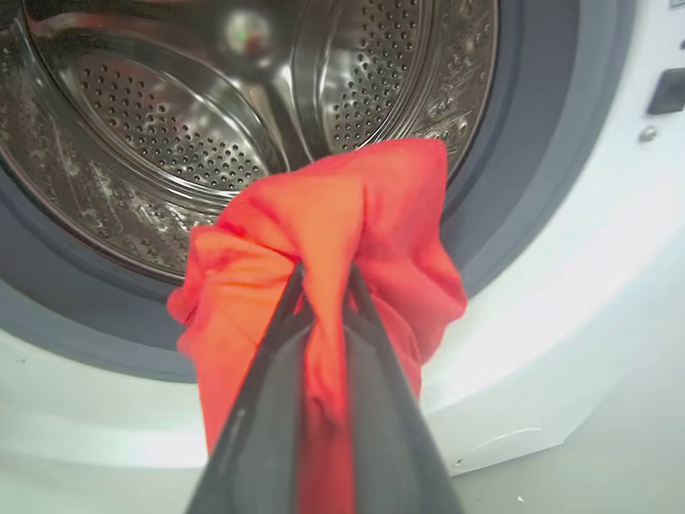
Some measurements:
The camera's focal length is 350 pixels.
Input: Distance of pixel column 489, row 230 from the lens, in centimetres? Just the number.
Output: 22.7
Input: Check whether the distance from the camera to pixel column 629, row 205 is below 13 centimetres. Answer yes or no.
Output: no
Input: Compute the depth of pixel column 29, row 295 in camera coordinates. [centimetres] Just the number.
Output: 17.7
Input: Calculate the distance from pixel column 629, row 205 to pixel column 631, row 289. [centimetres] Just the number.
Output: 6.2
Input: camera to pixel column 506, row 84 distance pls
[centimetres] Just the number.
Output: 21.4
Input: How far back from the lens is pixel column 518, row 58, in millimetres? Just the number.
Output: 200
